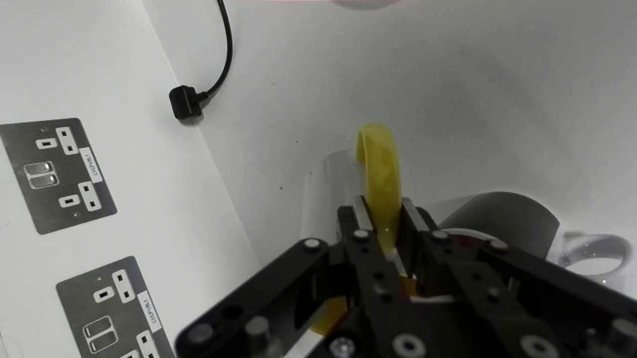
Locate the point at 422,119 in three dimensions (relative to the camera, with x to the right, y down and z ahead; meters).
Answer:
(0.102, -0.055, 0.319)

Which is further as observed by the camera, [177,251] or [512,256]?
[177,251]

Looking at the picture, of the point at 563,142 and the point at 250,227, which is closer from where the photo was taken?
the point at 563,142

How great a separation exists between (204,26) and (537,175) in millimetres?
466

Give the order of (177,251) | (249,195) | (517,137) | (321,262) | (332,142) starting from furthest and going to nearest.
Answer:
(249,195)
(177,251)
(332,142)
(517,137)
(321,262)

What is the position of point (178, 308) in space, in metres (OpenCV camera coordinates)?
(-0.180, 0.173, 0.455)

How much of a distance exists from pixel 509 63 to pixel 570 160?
85mm

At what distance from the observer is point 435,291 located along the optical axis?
0.370 ft

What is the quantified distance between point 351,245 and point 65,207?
0.439 m

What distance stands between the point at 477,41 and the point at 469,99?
4.6 centimetres

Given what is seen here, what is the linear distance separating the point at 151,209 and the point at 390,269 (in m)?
0.456

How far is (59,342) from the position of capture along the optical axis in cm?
37.1

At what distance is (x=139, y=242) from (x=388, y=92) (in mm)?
371

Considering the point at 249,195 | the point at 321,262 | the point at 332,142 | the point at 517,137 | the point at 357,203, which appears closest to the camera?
the point at 321,262

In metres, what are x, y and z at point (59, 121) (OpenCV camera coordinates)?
(-0.336, -0.076, 0.451)

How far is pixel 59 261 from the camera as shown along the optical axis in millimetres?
396

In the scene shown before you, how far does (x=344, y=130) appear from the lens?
1.245 feet

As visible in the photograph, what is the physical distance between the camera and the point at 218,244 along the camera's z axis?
1.712 feet

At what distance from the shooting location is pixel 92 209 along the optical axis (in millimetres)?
437

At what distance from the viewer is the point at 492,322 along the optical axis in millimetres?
77

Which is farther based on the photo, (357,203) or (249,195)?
(249,195)

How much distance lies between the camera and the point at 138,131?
513mm

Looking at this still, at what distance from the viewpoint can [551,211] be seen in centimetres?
26.8
